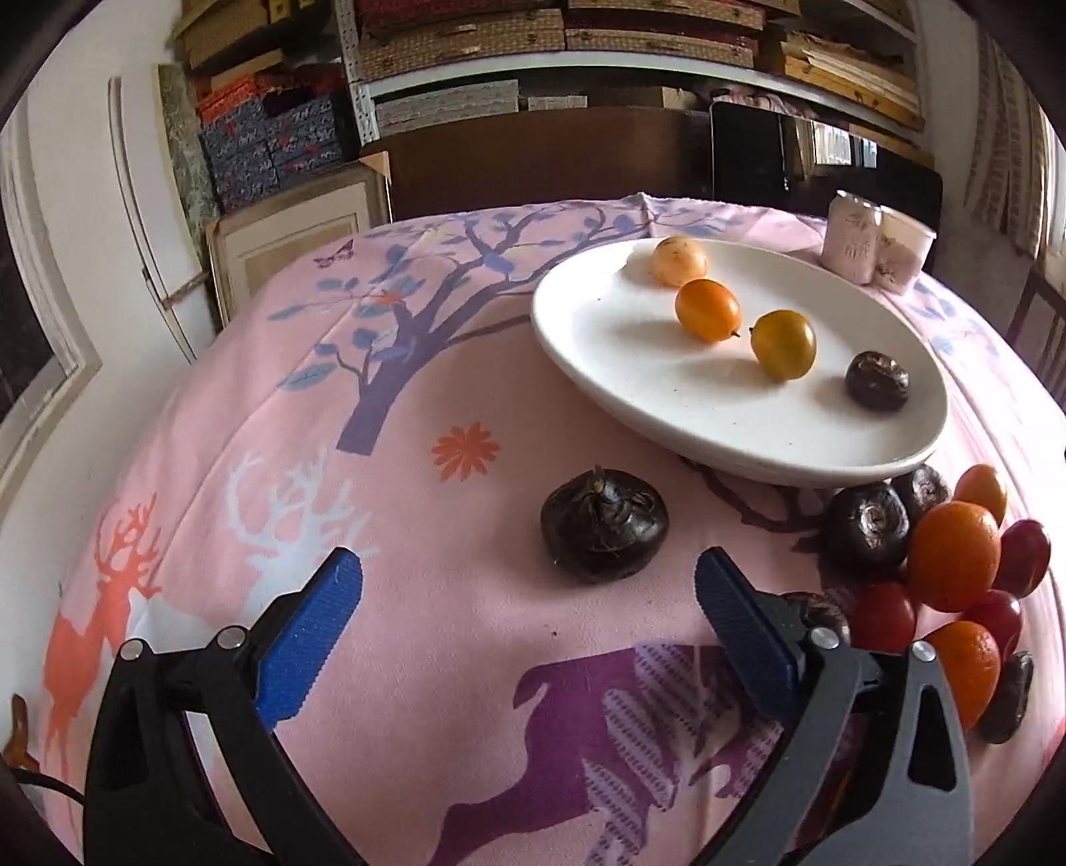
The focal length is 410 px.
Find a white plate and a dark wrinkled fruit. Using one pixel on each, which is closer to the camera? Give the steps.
White plate: at (605, 323), depth ≈ 24.5 cm
Dark wrinkled fruit: at (605, 524), depth ≈ 12.6 cm
Depths: 12.6 < 24.5
Answer: dark wrinkled fruit
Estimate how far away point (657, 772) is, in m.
0.09
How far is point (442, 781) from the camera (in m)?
0.09
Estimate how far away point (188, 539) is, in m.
0.15
